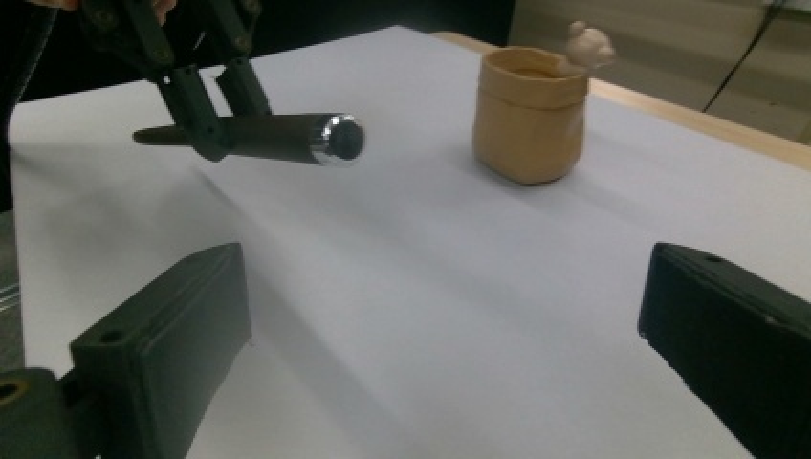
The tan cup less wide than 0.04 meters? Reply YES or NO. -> NO
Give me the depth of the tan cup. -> ~0.276 meters
